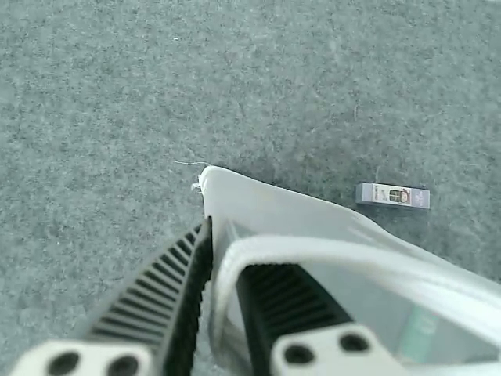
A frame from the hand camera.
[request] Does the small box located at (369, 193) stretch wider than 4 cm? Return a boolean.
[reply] false
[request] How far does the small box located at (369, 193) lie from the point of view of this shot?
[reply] It's roughly 32.3 cm from the lens.
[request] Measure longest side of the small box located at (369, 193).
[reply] Looks like 6.8 cm.
